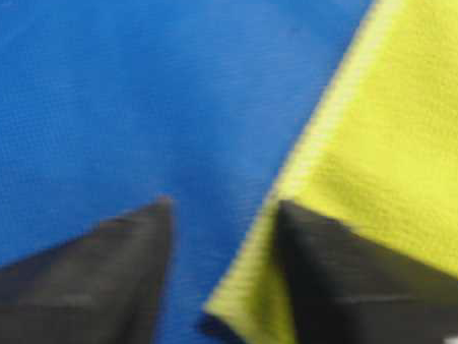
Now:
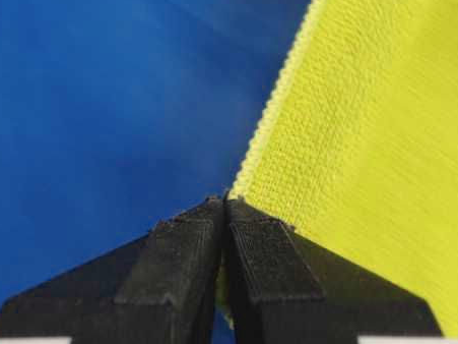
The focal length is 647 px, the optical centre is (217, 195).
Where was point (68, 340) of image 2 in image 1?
on the gripper
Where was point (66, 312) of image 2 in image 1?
on the gripper
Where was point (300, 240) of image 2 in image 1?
on the gripper
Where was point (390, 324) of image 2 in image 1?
on the gripper
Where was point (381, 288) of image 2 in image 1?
on the gripper
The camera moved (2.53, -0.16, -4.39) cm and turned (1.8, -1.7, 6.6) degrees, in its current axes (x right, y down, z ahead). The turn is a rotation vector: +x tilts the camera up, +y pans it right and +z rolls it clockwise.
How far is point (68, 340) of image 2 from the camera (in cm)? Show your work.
Same point in image 1: it moves with the camera, so can't triangulate
Depth: about 8.8 cm
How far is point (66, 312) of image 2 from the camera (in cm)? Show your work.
Same point in image 1: it moves with the camera, so can't triangulate
Depth: about 9.2 cm
